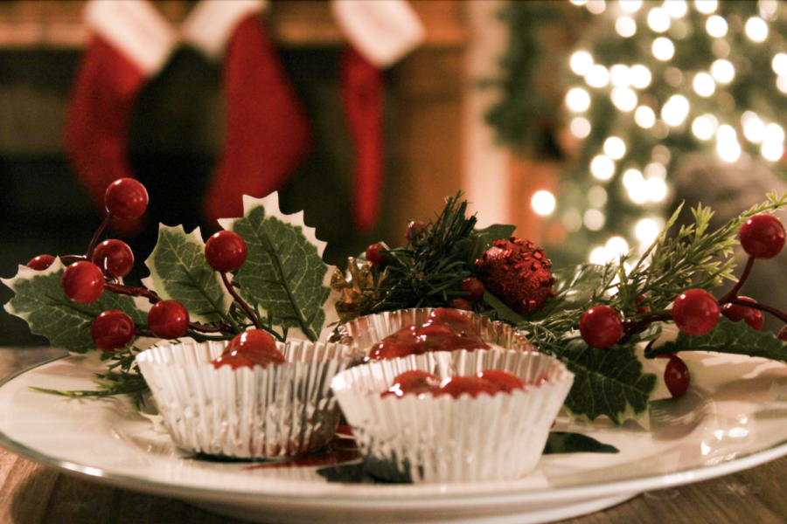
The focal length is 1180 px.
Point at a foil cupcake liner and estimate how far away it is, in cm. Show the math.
Position in the image: (451, 419)
Opposite edges: (350, 424), (560, 409)
Span in the image = √((560 - 350)² + (424 - 409)²) = 211 px
Actual span ≈ 5.3 cm
Distance from the camera = focal length · actual span / span in the image = 1180 · 5.3 / 211 = 29.6 cm
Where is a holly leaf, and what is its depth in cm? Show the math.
Position in the image: (283, 266)
Opposite edges: (248, 196), (315, 340)
Span in the image = √((315 - 248)² + (340 - 196)²) = 159 px
Actual span ≈ 5.2 cm
Distance from the camera = focal length · actual span / span in the image = 1180 · 5.2 / 159 = 38.6 cm
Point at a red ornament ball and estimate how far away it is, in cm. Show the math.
Position in the image: (517, 274)
Opposite edges: (488, 249), (546, 299)
Span in the image = √((546 - 488)² + (299 - 249)²) = 77 px
Actual span ≈ 2.5 cm
Distance from the camera = focal length · actual span / span in the image = 1180 · 2.5 / 77 = 38.3 cm
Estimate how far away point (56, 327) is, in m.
0.39
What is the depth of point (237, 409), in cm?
31.5
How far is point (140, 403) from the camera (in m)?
0.36
